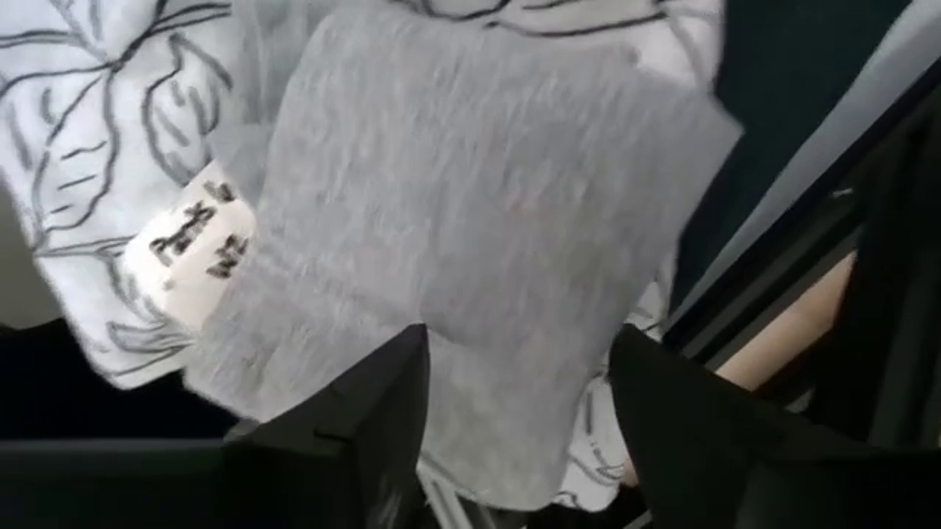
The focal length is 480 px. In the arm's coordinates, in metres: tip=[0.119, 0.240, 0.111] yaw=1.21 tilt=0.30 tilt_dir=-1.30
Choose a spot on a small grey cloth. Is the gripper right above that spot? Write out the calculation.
Small grey cloth: pixel (471, 221)
Spot straight below the gripper: (524, 312)
Gap right in the picture ≈ -0.016 m
Gap up in the picture ≈ 0.020 m
Picture right, in the arm's axes = (cos(yaw), sin(yaw)) = (cos(1.21), sin(1.21)) = (0.353, 0.936)
Picture up, in the arm's axes = (-sin(yaw), cos(yaw)) = (-0.936, 0.353)
Move = gap right * picture right + gap up * picture up = -0.016 * (0.353, 0.936) + 0.020 * (-0.936, 0.353) = (-0.024, -0.008) m
New position = tip + move = (0.119, 0.240) + (-0.024, -0.008) = (0.095, 0.232) m
Length of the move = sqrt((-0.024)^2 + (-0.008)^2) = 0.025 m
Lined up (within 0.02 m)? 0.025 >= 0.02, so no
